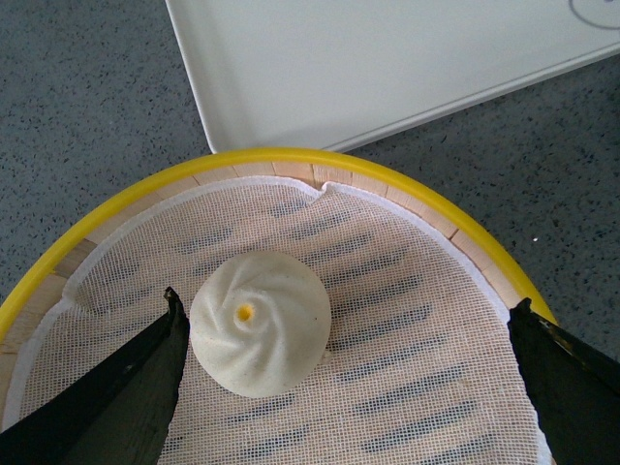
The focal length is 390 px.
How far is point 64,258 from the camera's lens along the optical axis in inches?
6.39

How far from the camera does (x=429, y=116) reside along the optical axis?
22.4 centimetres

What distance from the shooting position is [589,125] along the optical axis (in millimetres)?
219

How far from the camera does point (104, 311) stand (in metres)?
0.181

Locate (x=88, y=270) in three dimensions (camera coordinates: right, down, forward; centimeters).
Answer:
(-10.0, 1.5, 17.4)

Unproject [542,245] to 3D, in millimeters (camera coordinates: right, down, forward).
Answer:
(121, 4, 200)

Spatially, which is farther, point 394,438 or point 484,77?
point 484,77

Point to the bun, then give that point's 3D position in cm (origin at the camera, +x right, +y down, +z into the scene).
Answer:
(259, 325), at (-1.8, 3.2, 14.0)

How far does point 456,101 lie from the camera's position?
23.4cm

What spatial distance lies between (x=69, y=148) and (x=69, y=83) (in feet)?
0.195

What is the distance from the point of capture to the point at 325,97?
0.248m

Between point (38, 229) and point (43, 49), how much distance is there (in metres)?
0.158

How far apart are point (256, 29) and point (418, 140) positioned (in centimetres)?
14.9

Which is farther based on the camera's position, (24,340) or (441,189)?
(441,189)

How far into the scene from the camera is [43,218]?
243mm

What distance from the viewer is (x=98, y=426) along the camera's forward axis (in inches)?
2.49

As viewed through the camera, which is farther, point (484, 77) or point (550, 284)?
point (484, 77)

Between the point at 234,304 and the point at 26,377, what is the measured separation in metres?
0.098
